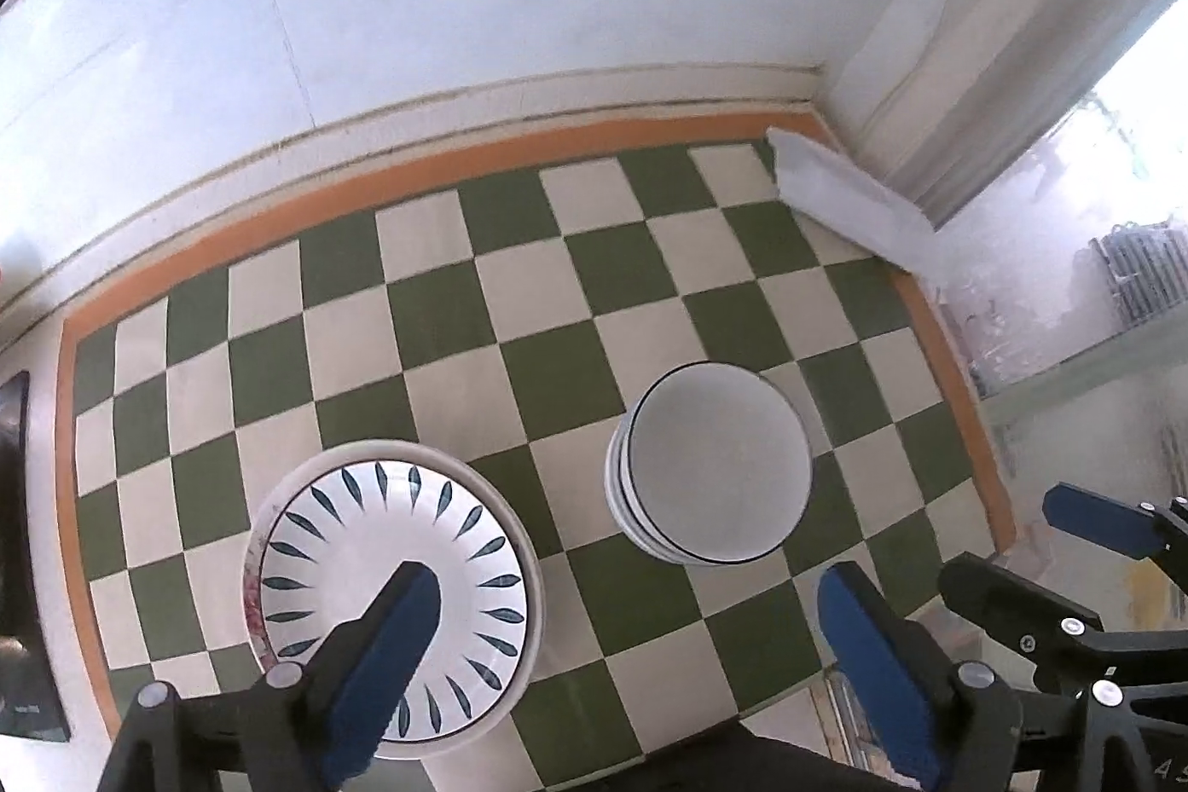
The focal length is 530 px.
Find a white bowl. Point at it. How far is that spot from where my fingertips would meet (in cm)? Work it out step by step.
Where the fingertips would meet: pixel (625, 553), depth ≈ 13.1 cm
White bowl: pixel (717, 472), depth ≈ 28.5 cm
Ahead = object depth − fingertip depth = 28.5 − 13.1 = 15.4 cm
Right of the fingertips ≈ 5.0 cm
Down from the fingertips ≈ -0.4 cm
Total distance = √(ahead² + right² + down²) = √(15.4² + 5.0² + (-0.4)²) = 16.2 cm
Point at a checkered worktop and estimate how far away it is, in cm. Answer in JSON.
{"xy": [470, 319], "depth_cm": 40.4}
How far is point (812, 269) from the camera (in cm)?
46.3
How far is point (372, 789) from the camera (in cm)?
29.5
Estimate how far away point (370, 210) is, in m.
0.42
